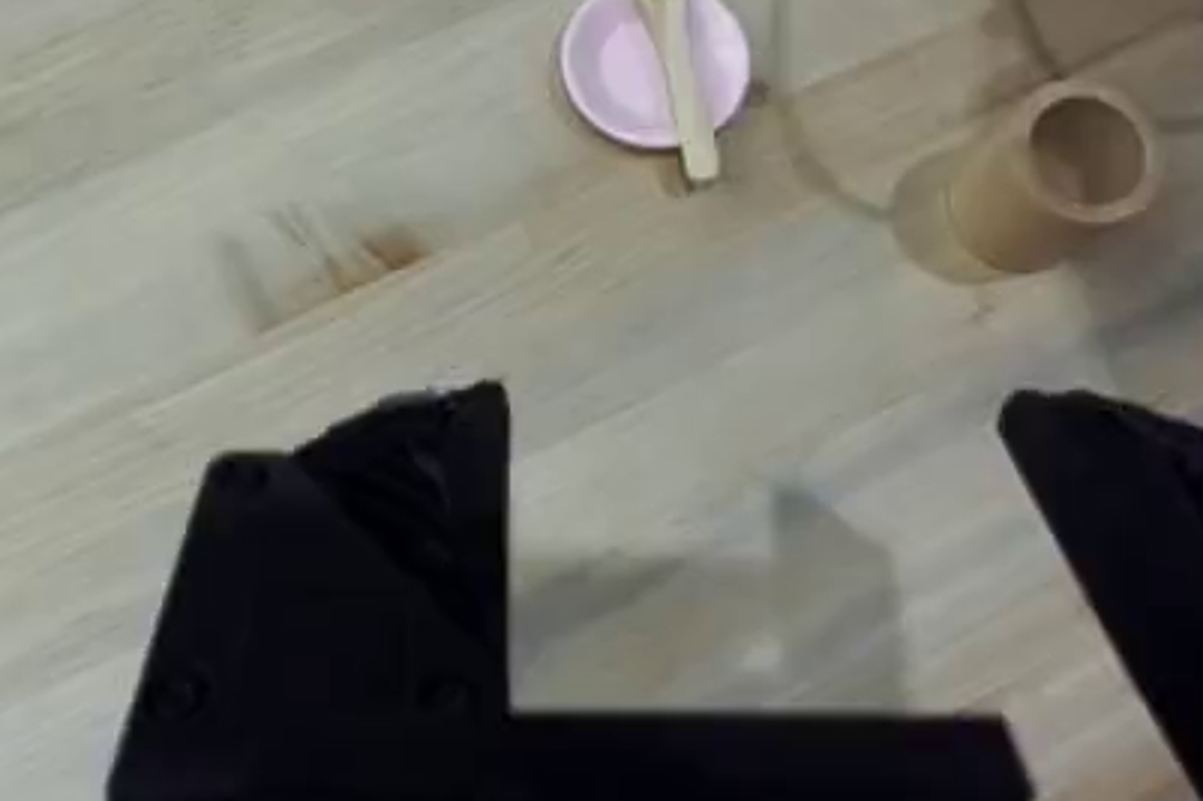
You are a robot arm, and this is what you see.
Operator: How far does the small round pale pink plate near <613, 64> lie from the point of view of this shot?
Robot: 467 mm
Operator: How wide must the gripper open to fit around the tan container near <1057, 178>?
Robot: 52 mm
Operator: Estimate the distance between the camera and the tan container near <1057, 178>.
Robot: 442 mm
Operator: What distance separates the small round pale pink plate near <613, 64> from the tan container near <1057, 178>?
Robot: 187 mm
